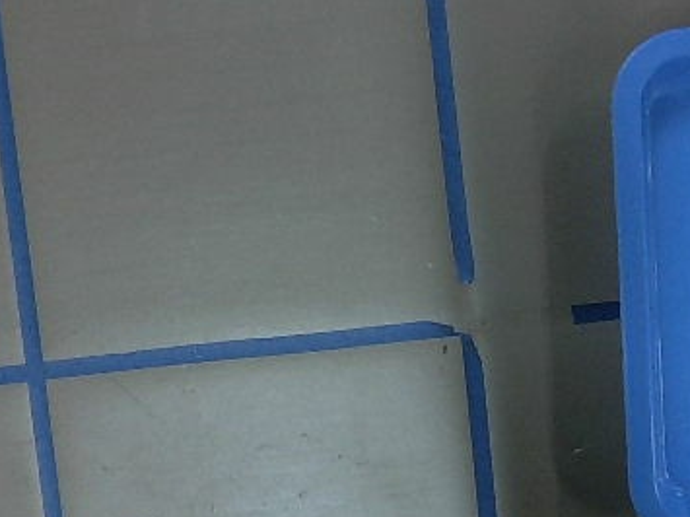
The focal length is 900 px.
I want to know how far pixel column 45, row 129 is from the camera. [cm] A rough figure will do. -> 52
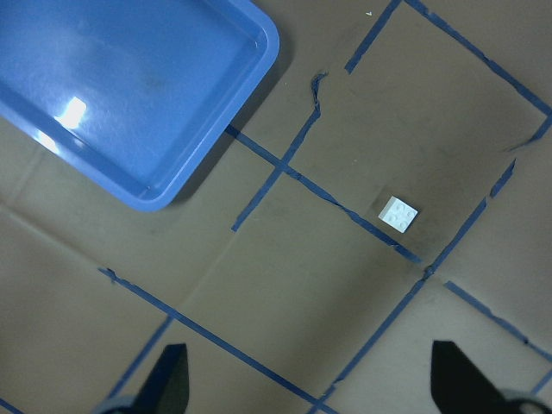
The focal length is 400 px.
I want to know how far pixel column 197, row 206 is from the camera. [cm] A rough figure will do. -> 50
